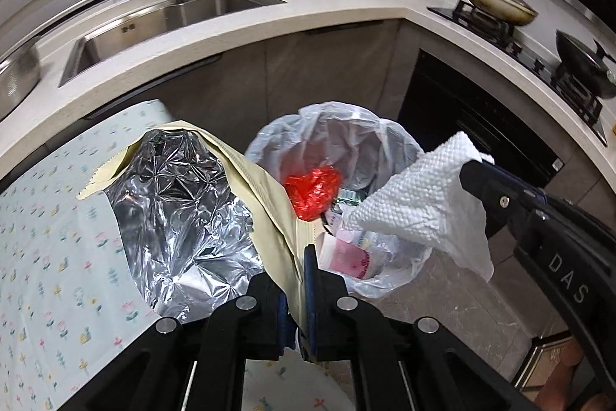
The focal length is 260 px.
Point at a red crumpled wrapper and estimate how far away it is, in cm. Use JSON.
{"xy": [313, 190], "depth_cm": 39.3}
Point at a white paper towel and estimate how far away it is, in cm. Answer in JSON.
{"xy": [423, 201], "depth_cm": 16.3}
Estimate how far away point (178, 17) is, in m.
0.687
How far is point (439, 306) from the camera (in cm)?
86.4
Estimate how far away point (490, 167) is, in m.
0.114
